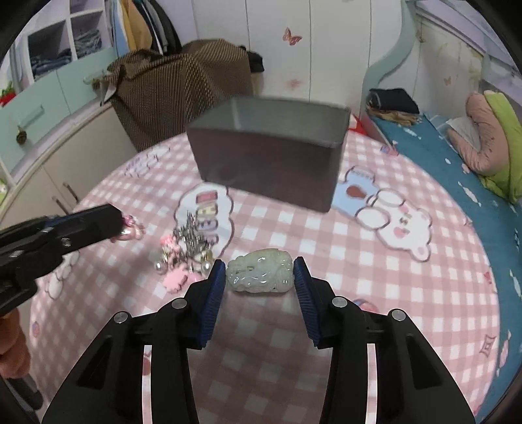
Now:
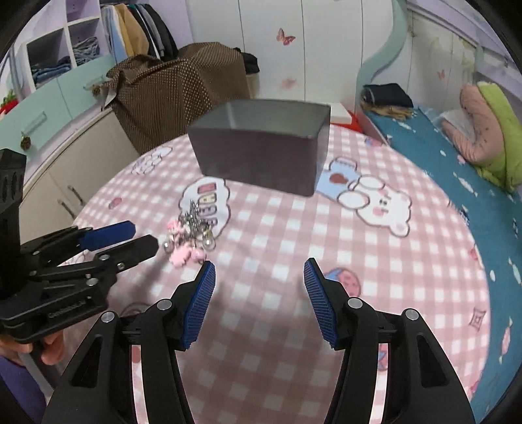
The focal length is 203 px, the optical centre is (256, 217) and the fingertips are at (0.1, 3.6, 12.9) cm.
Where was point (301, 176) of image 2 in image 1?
[316, 188]
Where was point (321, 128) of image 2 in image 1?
[345, 134]
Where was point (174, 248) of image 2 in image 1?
[168, 271]
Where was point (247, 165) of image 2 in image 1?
[253, 172]
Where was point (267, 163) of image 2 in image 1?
[279, 172]
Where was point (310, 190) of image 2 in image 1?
[326, 206]
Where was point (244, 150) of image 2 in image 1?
[252, 156]
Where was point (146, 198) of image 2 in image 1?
[139, 204]
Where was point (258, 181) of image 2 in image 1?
[266, 191]
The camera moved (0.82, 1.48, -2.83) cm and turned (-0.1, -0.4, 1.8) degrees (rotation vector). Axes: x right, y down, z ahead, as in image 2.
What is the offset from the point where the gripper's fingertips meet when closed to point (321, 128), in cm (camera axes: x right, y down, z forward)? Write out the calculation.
In image 1: (345, 134)
Lens distortion: too large to triangulate
Depth: about 16.5 cm
Right of the camera: about 5.9 cm
Down from the camera: about -8.1 cm
From the fingertips = (right, down, depth) - fingertips = (5.9, -8.1, 16.5) - (0.1, 3.6, 12.9) = (5.8, -11.7, 3.6) cm
Between the fingers? no
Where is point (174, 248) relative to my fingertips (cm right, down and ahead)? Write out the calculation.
In image 1: (168, 271)
Lens distortion: too large to triangulate
Depth: about 18.0 cm
Right of the camera: about -7.8 cm
Down from the camera: about 3.0 cm
From the fingertips = (right, down, depth) - fingertips = (-7.8, 3.0, 18.0) - (0.1, 3.6, 12.9) = (-7.9, -0.6, 5.1) cm
Between the fingers? no
